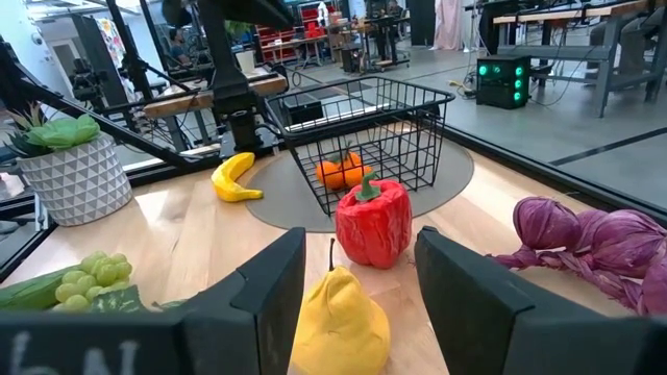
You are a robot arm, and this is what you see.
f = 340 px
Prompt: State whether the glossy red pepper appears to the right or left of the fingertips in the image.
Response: Right

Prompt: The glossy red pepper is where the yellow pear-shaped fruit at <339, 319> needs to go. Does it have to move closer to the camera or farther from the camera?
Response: Farther

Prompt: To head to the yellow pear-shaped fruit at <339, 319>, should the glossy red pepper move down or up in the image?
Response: Down

